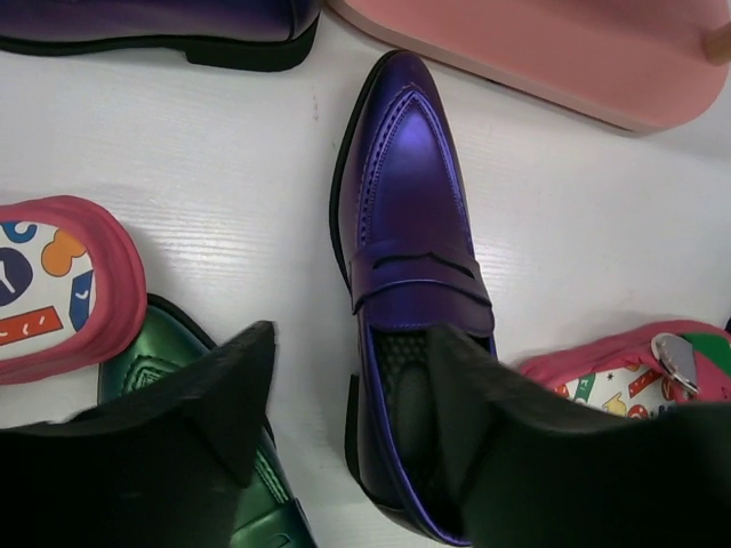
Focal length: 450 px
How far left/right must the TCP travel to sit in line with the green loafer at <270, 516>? left by 4.7 centimeters
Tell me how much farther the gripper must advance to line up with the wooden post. about 30.4 centimeters
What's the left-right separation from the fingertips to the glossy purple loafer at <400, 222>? right by 2.5 centimeters
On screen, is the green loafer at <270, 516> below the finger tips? yes
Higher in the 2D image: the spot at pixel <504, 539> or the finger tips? the finger tips
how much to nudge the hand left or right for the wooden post right by 30.0 centimeters
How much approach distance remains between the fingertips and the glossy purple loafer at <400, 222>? about 11.0 centimeters
